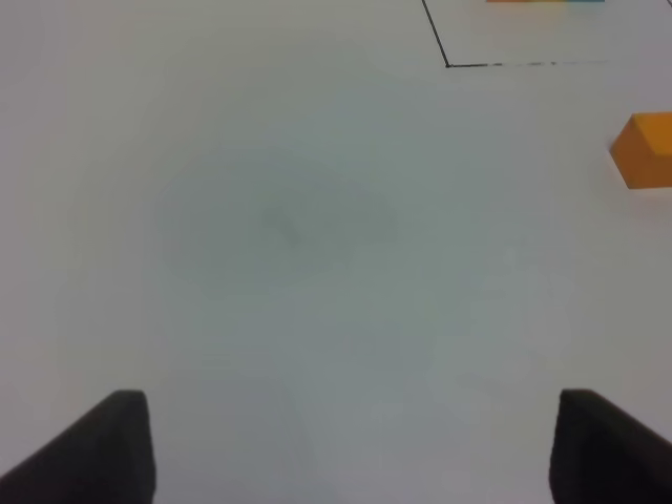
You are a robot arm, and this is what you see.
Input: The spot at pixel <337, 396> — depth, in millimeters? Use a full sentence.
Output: The spot at pixel <337, 396> is at a depth of 335 mm.
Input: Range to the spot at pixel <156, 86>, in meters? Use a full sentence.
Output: From the viewpoint of this photo, the spot at pixel <156, 86> is 0.471 m away.
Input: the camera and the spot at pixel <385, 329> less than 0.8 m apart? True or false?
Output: true
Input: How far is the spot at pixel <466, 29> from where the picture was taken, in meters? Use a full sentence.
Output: The estimated depth of the spot at pixel <466, 29> from the camera is 0.546 m.
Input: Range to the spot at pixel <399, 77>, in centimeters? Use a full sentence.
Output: The distance from the camera to the spot at pixel <399, 77> is 50.1 cm.
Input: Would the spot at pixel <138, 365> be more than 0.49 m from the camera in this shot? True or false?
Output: false
